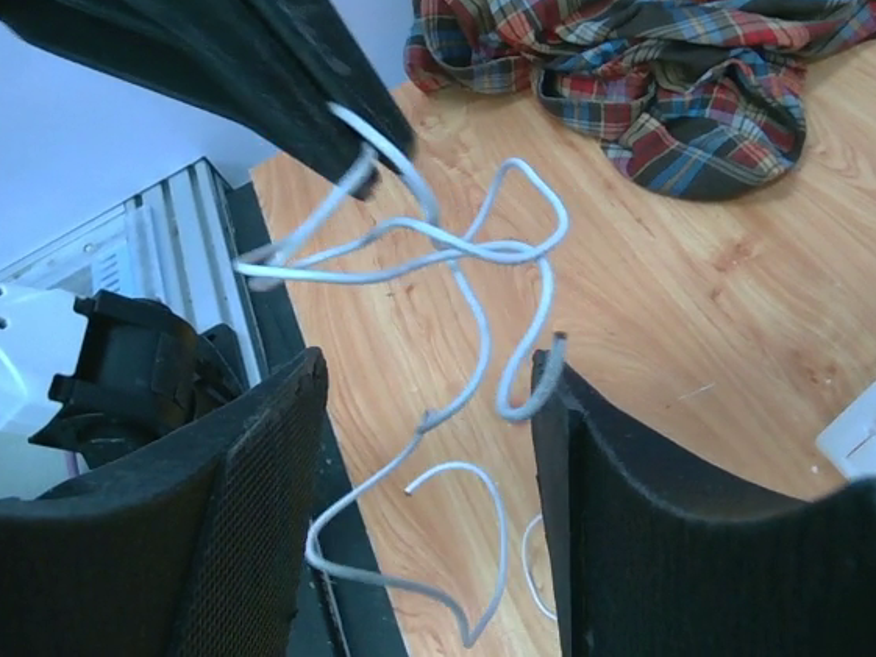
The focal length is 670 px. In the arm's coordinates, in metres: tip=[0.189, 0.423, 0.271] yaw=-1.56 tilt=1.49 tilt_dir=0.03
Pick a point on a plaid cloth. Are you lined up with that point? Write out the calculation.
Plaid cloth: pixel (659, 13)
Spot straight below the gripper: (583, 590)
Offset right in the image ≈ 0.101 m
Offset up in the image ≈ 0.345 m
Image right, in the arm's axes = (cos(yaw), sin(yaw)) = (cos(-1.56), sin(-1.56)) = (0.011, -1.000)
Image up, in the arm's axes = (-sin(yaw), cos(yaw)) = (1.000, 0.011)
Move = offset right × image right + offset up × image up = 0.101 × (0.011, -1.000) + 0.345 × (1.000, 0.011) = (0.346, -0.097) m
Target = tip + move = (0.189, 0.423) + (0.346, -0.097) = (0.535, 0.326) m
Length of the move = √(0.346² + (-0.097)²) = 0.359 m
Lined up (within 0.02 m)? 0.359 ≥ 0.02, so no
